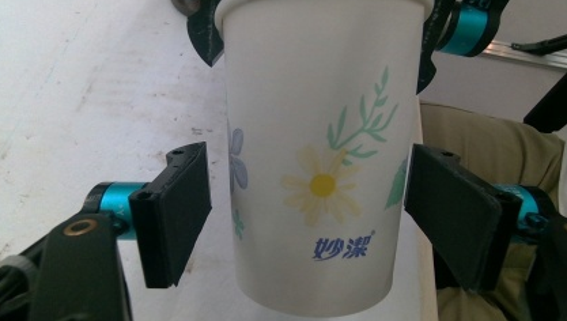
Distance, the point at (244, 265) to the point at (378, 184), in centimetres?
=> 4.9 cm
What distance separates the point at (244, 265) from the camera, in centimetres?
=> 9.0 cm
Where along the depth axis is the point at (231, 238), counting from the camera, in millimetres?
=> 192 mm
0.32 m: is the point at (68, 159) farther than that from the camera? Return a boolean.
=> False
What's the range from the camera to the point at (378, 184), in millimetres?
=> 65 mm
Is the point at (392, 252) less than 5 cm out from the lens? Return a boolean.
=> False
